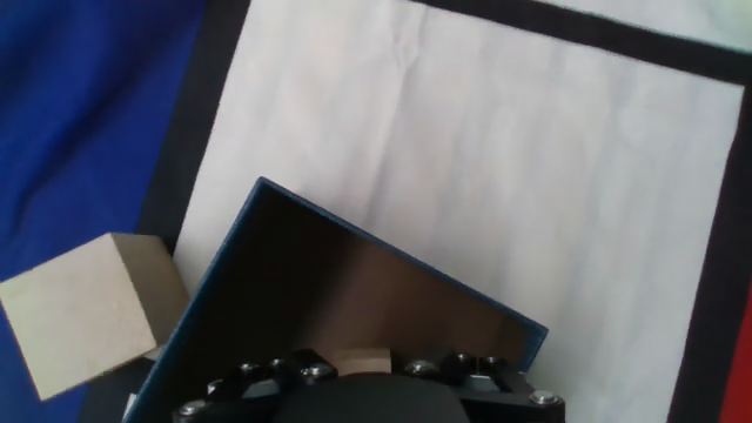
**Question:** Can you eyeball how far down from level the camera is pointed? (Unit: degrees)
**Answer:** 85 deg

